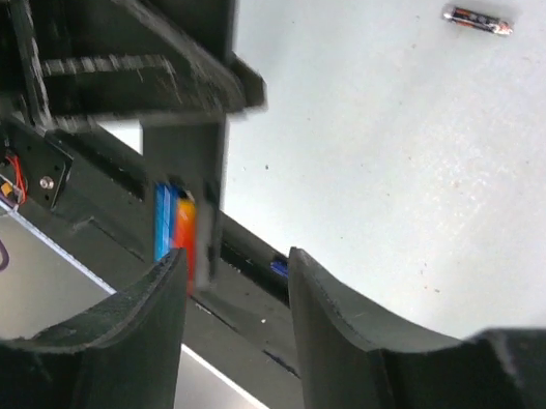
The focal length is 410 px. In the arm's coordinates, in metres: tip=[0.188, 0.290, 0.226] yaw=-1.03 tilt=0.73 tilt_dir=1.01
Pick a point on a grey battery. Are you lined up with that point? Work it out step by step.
Grey battery: pixel (458, 16)
Spot straight below the gripper: (335, 173)
Gap right in the picture: about 0.079 m
Gap up in the picture: about 0.112 m
Picture right, in the arm's axes = (cos(yaw), sin(yaw)) = (cos(-1.03), sin(-1.03)) = (0.515, -0.857)
Picture up, in the arm's axes = (-sin(yaw), cos(yaw)) = (0.857, 0.515)
Move = gap right * picture right + gap up * picture up = 0.079 * (0.515, -0.857) + 0.112 * (0.857, 0.515) = (0.137, -0.010) m
New position = tip + move = (0.188, 0.290) + (0.137, -0.010) = (0.325, 0.280) m
Distance to move = sqrt(0.137^2 + (-0.010)^2) = 0.137 m
Lined up (within 0.02 m)? 0.137 >= 0.02, so no
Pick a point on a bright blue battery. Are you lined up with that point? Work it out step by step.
Bright blue battery: pixel (166, 193)
Spot straight below the gripper: (335, 173)
Gap right in the picture: about -0.043 m
Gap up in the picture: about 0.016 m, ignoring height (the point only appears below the landing spot because of the viewpoint)
Picture right, in the arm's axes = (cos(yaw), sin(yaw)) = (cos(-1.03), sin(-1.03)) = (0.515, -0.857)
Picture up, in the arm's axes = (-sin(yaw), cos(yaw)) = (0.857, 0.515)
Move = gap right * picture right + gap up * picture up = -0.043 * (0.515, -0.857) + 0.016 * (0.857, 0.515) = (-0.008, 0.045) m
New position = tip + move = (0.188, 0.290) + (-0.008, 0.045) = (0.180, 0.335) m
Distance to move = sqrt((-0.008)^2 + 0.045^2) = 0.046 m
Lined up (within 0.02 m)? 0.046 >= 0.02, so no
